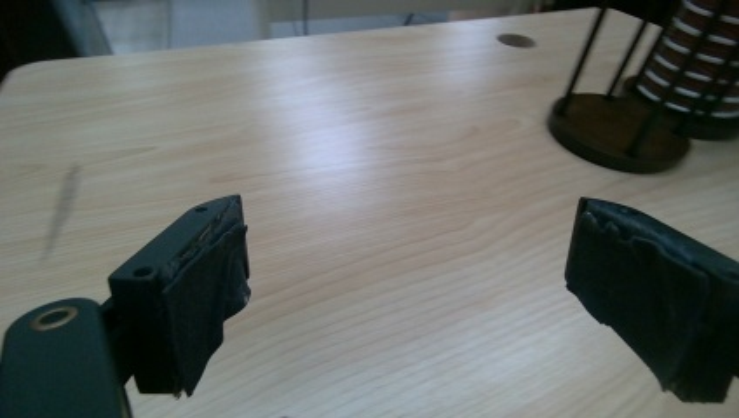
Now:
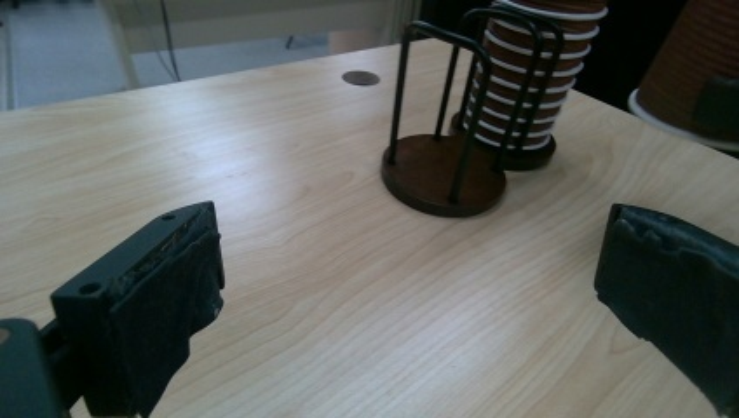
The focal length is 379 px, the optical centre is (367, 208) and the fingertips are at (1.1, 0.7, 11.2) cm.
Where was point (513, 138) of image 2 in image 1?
[705, 102]
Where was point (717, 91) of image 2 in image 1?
out of view
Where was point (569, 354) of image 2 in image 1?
out of view
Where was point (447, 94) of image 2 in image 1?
[627, 58]
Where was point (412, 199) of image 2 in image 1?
[585, 149]
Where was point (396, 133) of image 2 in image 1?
[572, 86]
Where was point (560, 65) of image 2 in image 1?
out of view
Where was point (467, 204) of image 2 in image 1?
[648, 160]
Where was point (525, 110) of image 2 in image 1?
[731, 71]
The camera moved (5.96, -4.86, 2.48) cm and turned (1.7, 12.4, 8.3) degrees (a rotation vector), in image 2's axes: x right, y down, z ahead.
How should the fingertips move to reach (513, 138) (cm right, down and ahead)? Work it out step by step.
Match in image 1: (705, 102)
Lens distortion: small
With the camera's turn undone = (705, 102) rotated by (-1.7, -12.4, -8.3) degrees = (564, 93)
Parallax in x = 564 - 513 = 51 px
Pixels from centre = 564 - 367 = 197 px
Depth = (focal length × move right - pixels from centre × move ahead) / parallax = (379 × 5.96 - 197 × 2.48) / 51 = (2258.84 - 488.56) / 51 = 1770.28 / 51 = 34.7 cm
Right of the camera = (x - centre x) × depth / focal length = (513 - 367) × 34.7 / 379 = 13.4 cm
Down from the camera = (y - centre y) × depth / focal length = (138 - 208) × 34.7 / 379 = -6.4 cm
Offset = (right, down, depth) - fingertips = (13.4, -6.4, 34.7) - (1.1, 0.7, 11.2) = (12.3, -7.1, 23.5) cm
Is that point where the fingertips would close? no
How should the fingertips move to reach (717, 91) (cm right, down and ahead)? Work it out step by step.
Match in image 1: out of view, so can't triangulate
Estimated depth ≈ 19.3 cm
Right of the camera ≈ 18.0 cm
Down from the camera ≈ -6.0 cm
Offset = (right, down, depth) - fingertips = (18.0, -6.0, 19.3) - (1.1, 0.7, 11.2) = (16.9, -6.7, 8.1) cm
Is that point where the fingertips would close? no
